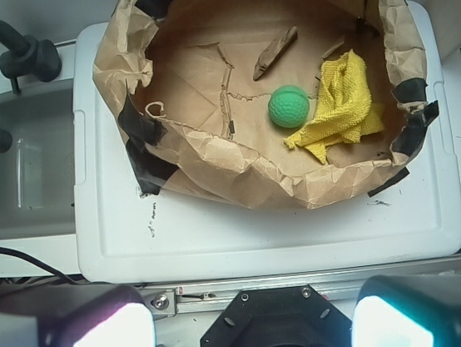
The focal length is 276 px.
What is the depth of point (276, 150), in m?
0.302
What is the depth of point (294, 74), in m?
0.308
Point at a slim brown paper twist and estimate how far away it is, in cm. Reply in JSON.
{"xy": [275, 52], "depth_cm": 30.2}
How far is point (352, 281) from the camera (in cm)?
30.9
